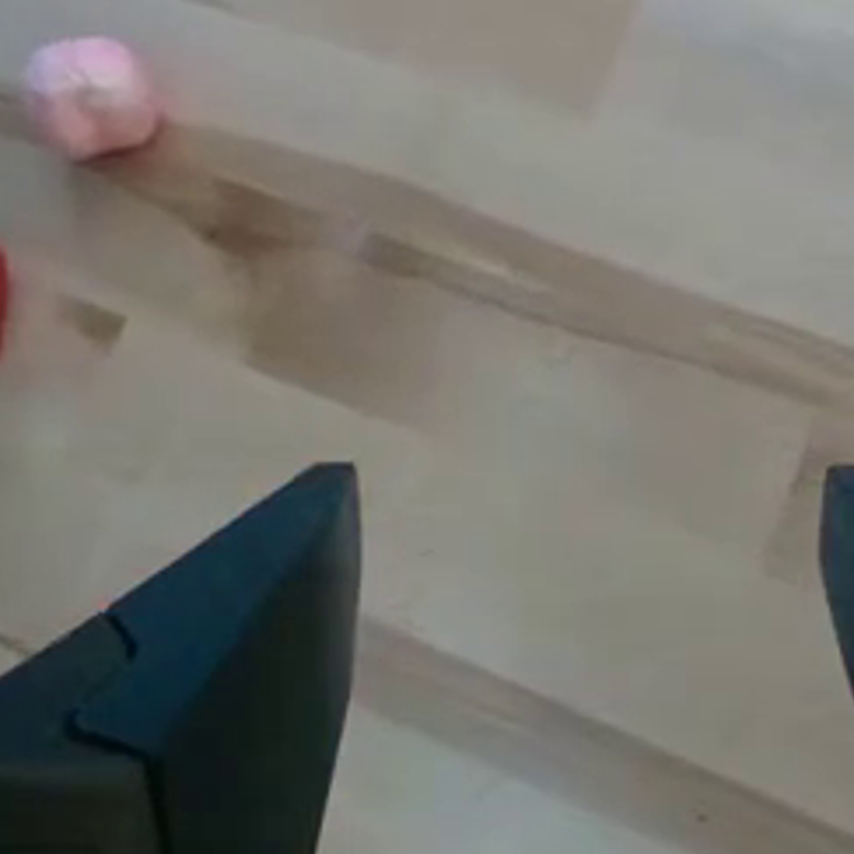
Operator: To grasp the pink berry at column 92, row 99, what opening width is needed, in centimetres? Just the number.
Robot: 3.2
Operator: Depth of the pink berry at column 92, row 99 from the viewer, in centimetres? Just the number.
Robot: 28.5
